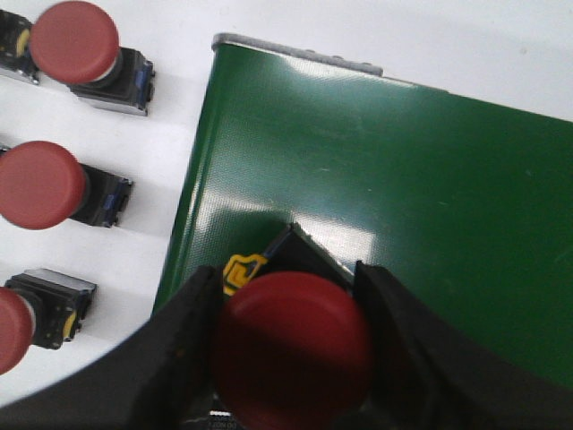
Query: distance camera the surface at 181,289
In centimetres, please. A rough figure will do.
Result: approx. 11 centimetres
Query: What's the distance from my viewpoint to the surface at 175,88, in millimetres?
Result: approx. 268 millimetres
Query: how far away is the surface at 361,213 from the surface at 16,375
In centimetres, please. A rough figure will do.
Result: approx. 22 centimetres
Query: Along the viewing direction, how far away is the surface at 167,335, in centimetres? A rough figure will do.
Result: approx. 8 centimetres
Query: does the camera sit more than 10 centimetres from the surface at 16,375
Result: yep
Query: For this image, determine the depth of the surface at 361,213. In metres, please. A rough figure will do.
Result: approx. 0.20 metres
